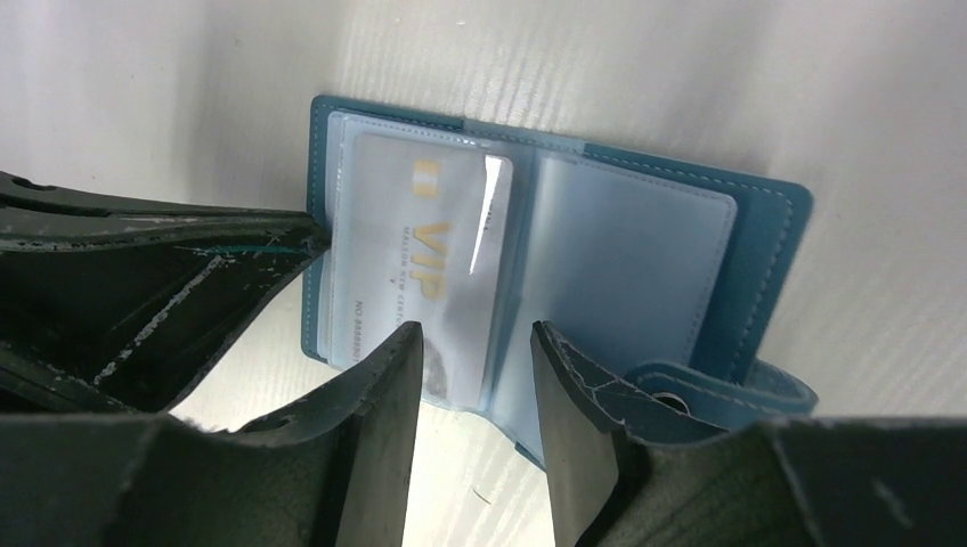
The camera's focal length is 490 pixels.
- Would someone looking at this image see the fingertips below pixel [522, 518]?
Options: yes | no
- no
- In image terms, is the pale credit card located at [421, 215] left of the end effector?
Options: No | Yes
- Yes
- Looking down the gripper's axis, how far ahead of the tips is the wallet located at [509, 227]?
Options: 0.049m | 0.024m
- 0.024m
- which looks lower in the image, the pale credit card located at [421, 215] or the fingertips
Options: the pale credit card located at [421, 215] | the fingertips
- the fingertips
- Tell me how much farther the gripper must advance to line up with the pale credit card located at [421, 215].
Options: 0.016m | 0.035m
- 0.035m
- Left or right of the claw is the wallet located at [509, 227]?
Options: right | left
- right
